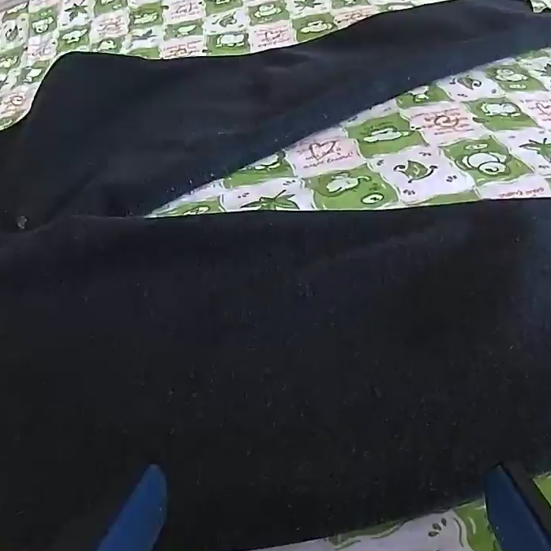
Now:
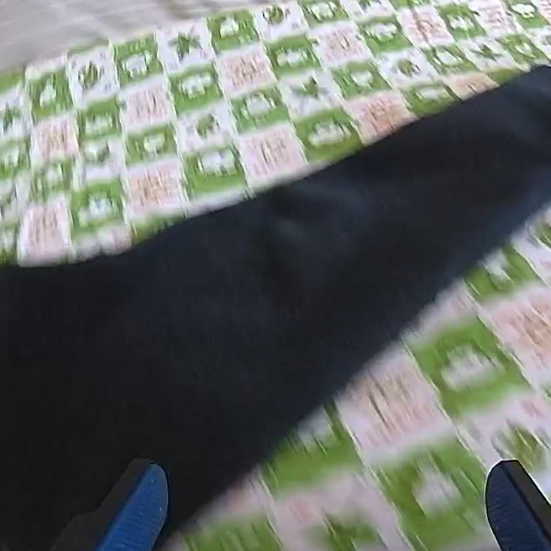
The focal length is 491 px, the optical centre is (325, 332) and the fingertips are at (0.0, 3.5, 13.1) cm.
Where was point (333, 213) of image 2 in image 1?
[308, 63]
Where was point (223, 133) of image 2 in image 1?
[238, 25]
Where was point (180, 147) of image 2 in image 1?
[205, 31]
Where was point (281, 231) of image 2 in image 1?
[268, 70]
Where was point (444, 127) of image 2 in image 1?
[399, 19]
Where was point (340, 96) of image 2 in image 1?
[330, 7]
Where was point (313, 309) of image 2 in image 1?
[281, 107]
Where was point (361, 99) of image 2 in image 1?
[346, 9]
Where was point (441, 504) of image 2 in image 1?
[344, 187]
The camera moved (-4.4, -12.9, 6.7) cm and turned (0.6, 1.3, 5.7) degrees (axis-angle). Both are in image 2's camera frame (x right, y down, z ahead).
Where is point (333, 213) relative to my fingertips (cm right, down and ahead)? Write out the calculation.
Match in image 1: (308, 63)
Lens distortion: too large to triangulate
Estimated depth ≈ 25.6 cm
Right of the camera = (x - centre x) * depth / focal length = (333 - 325) * 25.6 / 491 = 0.4 cm
Down from the camera = (y - centre y) * depth / focal length = (213 - 332) * 25.6 / 491 = -6.2 cm
From the fingertips = (right, down, depth) - fingertips = (0.4, -6.2, 25.6) - (0.0, 3.5, 13.1) = (0.4, -9.7, 12.5) cm
If I closed now, would that point be between the fingertips? no
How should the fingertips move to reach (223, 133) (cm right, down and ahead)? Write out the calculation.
Match in image 1: (238, 25)
Lens distortion: too large to triangulate
Estimated depth ≈ 30.1 cm
Right of the camera ≈ -6.8 cm
Down from the camera ≈ -13.2 cm
From the fingertips = (right, down, depth) - fingertips = (-6.8, -13.2, 30.1) - (0.0, 3.5, 13.1) = (-6.8, -16.7, 17.0) cm
If I closed now, would that point be between the fingertips? no
